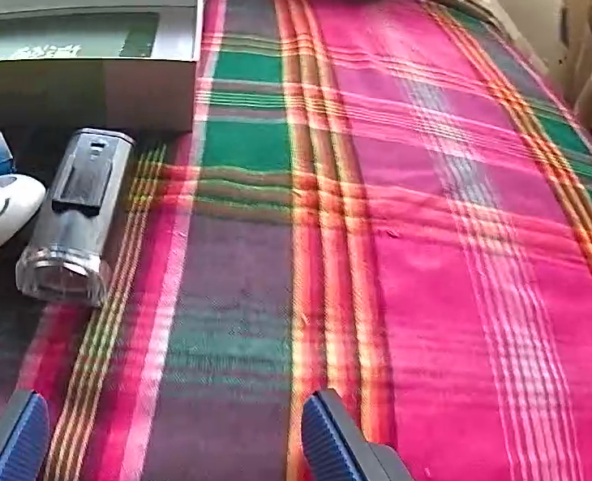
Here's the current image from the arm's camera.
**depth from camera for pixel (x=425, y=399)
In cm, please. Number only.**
14.1

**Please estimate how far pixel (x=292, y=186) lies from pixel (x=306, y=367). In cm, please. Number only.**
7.8

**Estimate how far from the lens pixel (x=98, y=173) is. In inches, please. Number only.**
5.9

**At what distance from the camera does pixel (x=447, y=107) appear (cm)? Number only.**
27.3

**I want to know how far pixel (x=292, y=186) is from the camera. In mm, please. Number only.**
194

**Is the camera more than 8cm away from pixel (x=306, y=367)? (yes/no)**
Yes

